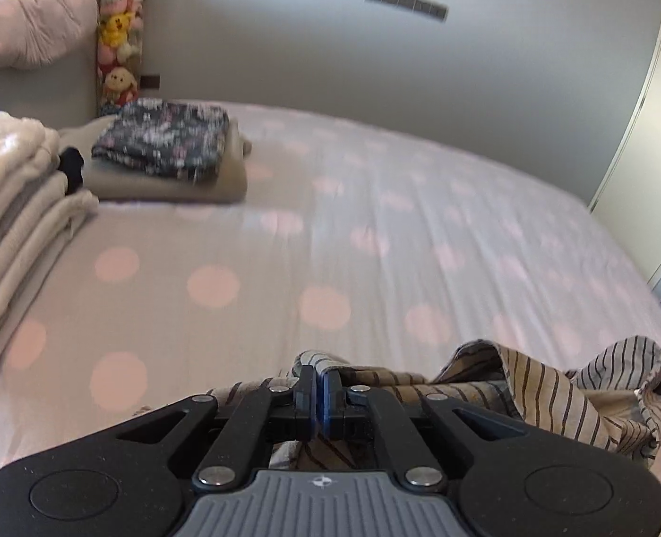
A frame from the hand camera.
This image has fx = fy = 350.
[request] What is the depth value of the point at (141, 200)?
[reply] Around 55.0 centimetres.
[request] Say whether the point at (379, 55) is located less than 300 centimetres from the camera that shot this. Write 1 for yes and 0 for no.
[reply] 1
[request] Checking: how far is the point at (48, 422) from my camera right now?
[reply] About 25.5 centimetres.
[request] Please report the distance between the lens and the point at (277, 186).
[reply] Around 67.1 centimetres.
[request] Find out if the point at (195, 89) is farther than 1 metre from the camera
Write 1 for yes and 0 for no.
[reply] 1
